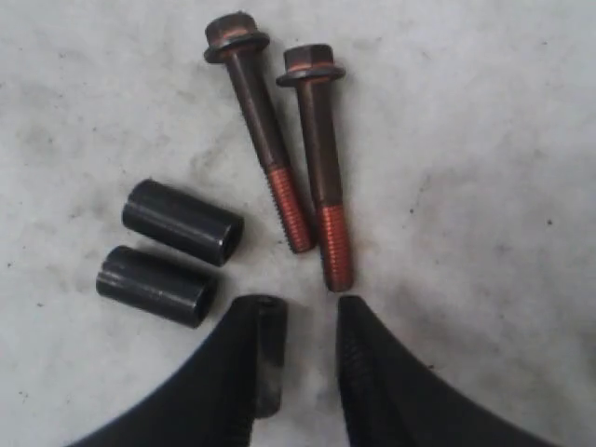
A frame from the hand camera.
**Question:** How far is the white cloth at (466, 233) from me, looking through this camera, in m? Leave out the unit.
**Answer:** 0.137

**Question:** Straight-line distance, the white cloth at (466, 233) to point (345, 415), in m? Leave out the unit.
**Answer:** 0.063

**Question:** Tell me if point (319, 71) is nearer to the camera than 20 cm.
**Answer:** Yes

